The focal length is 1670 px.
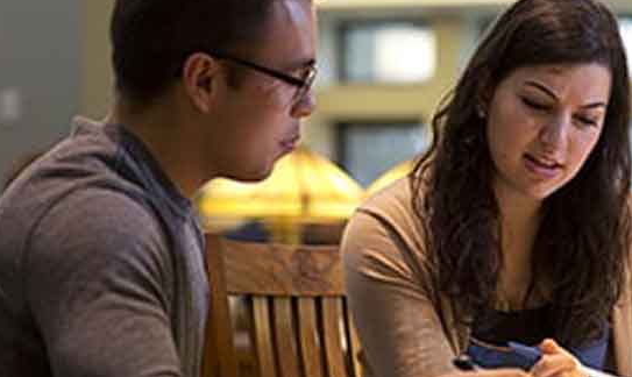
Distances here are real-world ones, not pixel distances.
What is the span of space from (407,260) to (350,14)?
33.0 ft

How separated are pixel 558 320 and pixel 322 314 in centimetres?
33

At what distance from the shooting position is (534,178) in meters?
2.35

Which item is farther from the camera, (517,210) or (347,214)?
(347,214)

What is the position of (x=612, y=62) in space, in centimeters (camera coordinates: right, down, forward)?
(42, -18, 237)

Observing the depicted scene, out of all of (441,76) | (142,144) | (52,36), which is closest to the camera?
(142,144)

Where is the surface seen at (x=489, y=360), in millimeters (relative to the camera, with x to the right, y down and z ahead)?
(229, 227, 2205)

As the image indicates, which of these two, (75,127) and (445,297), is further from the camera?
(445,297)

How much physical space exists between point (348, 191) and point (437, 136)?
445cm

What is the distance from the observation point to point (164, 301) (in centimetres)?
139

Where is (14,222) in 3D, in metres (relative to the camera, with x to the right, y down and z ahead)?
(-0.25, 0.03, 1.40)

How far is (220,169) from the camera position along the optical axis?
1500 millimetres

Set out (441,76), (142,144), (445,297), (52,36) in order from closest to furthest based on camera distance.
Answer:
(142,144)
(445,297)
(52,36)
(441,76)

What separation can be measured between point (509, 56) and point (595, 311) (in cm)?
38

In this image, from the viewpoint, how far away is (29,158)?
14.1 ft

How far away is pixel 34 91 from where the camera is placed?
6.52 meters

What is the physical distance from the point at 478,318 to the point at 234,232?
652 cm

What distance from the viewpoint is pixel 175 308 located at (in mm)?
1446

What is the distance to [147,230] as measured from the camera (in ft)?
4.56

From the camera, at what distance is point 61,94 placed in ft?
20.9

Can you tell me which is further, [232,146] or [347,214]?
[347,214]

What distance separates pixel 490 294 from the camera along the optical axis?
2.33 meters

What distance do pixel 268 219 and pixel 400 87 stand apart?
477 cm
